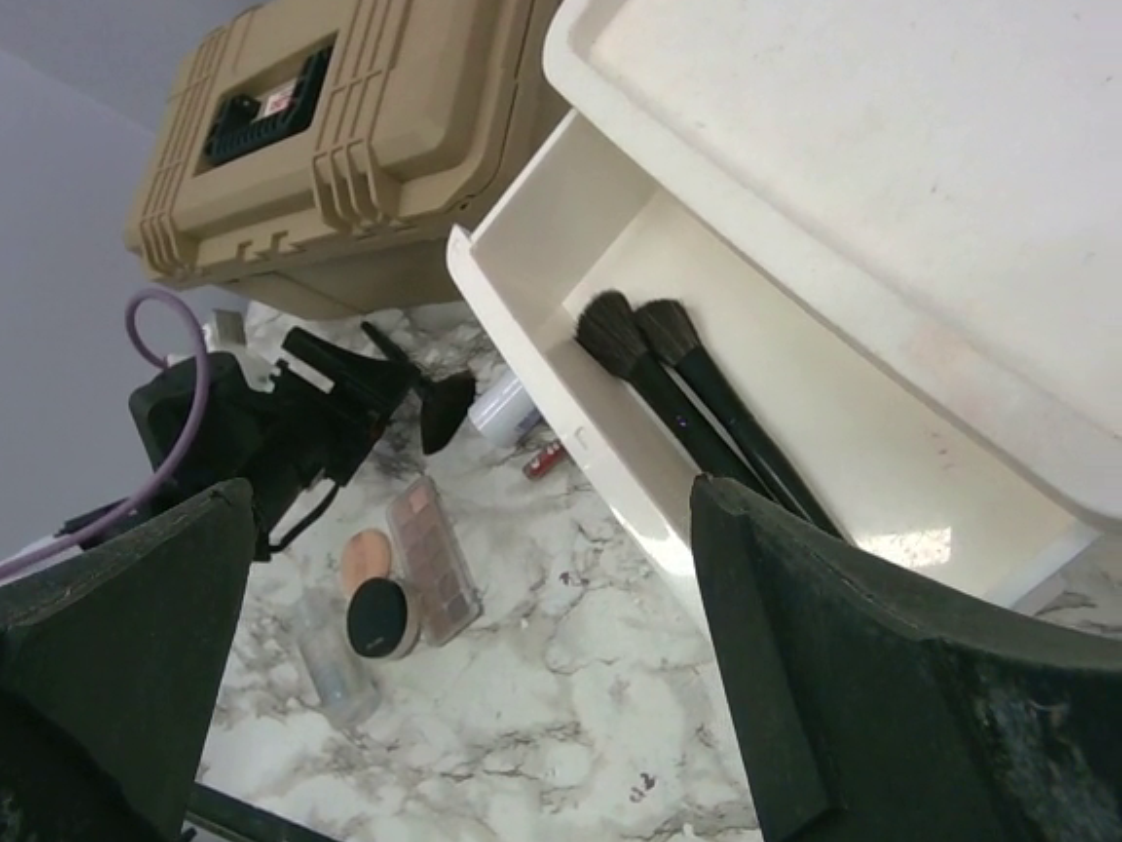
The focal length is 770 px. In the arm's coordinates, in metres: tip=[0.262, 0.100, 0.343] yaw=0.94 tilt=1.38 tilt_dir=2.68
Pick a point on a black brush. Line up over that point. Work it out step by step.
Black brush: at (665, 322)
Where the gripper would land: (691, 573)
Gap right in the picture ≈ -0.030 m
Gap up in the picture ≈ 0.121 m
Picture right, in the arm's axes = (cos(yaw), sin(yaw)) = (cos(0.94), sin(0.94)) = (0.590, 0.808)
Picture up, in the arm's axes = (-sin(yaw), cos(yaw)) = (-0.808, 0.590)
Move = gap right × picture right + gap up × picture up = -0.030 × (0.590, 0.808) + 0.121 × (-0.808, 0.590) = (-0.115, 0.047) m
Target = tip + move = (0.262, 0.100) + (-0.115, 0.047) = (0.147, 0.147) m
Distance to move = √((-0.115)² + 0.047²) = 0.124 m
Lined up before the move (within 0.02 m)? 0.124 ≥ 0.02, so no
